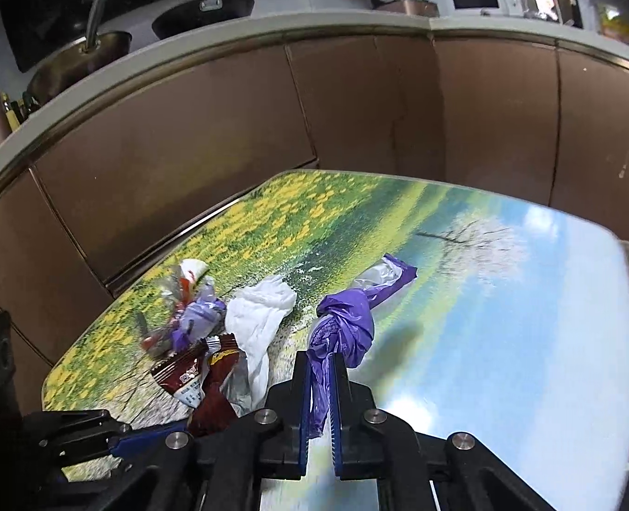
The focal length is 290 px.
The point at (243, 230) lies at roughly 402mm from the camera.
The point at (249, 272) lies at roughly 315mm from the camera.
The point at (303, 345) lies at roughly 217mm from the camera.
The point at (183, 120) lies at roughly 467mm from the camera.
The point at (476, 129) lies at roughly 828mm from the camera.
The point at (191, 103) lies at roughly 463mm from the camera.
